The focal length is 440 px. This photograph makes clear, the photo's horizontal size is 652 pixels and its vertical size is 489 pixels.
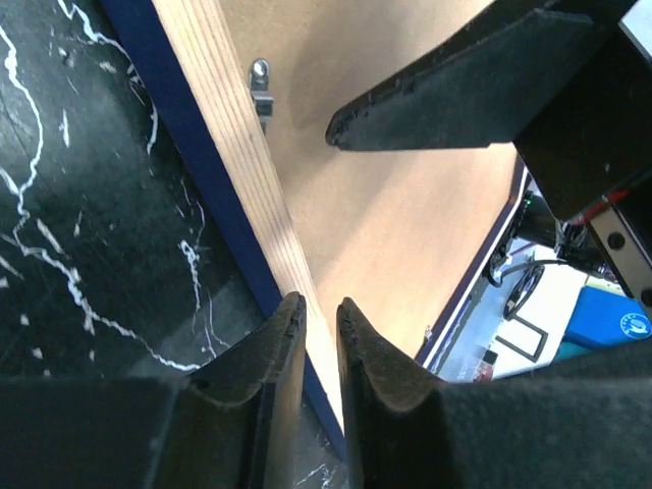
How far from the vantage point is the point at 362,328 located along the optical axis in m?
0.11

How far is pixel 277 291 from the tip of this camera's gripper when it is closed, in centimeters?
1.5

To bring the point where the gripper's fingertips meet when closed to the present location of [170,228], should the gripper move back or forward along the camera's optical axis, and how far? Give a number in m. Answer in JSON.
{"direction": "back", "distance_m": 0.023}

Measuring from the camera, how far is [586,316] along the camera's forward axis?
2.54 m

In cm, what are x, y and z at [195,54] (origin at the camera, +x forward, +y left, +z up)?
(9.1, 2.7, 3.9)

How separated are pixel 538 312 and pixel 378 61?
8.610ft

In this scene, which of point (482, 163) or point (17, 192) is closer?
point (17, 192)

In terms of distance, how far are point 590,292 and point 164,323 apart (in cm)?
296.0

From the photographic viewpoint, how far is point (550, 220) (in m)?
0.57

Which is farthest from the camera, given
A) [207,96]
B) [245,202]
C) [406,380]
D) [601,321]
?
[601,321]

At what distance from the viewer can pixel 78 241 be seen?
0.342ft

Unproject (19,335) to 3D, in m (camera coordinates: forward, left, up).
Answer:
(0.100, 0.071, -0.021)

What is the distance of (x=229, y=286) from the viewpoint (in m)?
0.16

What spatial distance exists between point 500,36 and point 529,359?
2.47 metres

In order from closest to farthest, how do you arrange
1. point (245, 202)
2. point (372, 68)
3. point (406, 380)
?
point (406, 380) < point (245, 202) < point (372, 68)

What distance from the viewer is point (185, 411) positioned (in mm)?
36

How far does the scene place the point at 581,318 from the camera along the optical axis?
2540 millimetres

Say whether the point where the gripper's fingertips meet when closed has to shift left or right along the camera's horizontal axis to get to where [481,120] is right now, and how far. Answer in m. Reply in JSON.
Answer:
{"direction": "right", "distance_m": 0.055}

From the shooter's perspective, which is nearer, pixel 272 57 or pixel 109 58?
pixel 109 58

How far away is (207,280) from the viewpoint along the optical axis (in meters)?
0.15

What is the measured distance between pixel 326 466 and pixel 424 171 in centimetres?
22.1

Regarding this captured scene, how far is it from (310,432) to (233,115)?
220mm

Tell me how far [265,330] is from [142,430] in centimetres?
7.5

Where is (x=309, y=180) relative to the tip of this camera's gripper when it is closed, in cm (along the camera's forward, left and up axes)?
(1.1, 0.4, 4.2)

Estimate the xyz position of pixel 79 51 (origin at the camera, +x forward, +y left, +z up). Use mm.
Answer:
(90, 51, 40)

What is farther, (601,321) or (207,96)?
(601,321)

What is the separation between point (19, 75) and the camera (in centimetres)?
8.3
